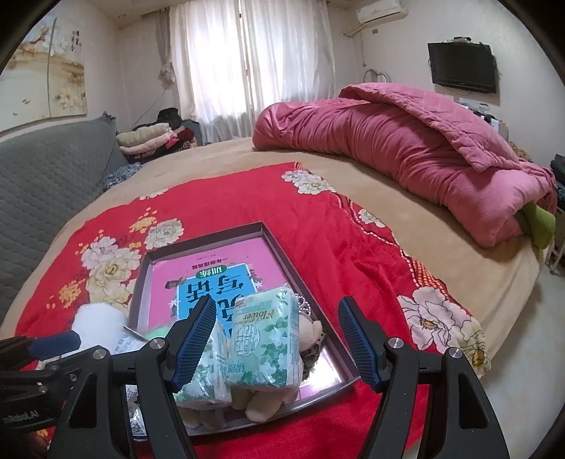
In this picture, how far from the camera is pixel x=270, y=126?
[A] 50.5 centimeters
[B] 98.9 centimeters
[B]
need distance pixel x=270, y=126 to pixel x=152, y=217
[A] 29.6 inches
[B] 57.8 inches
[A]
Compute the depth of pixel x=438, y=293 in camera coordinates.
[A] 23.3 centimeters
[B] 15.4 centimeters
[A]
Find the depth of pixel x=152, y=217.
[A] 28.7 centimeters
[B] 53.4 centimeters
[B]
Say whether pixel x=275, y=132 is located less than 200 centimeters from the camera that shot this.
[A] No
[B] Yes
[B]
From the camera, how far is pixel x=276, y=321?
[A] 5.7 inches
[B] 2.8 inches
[A]
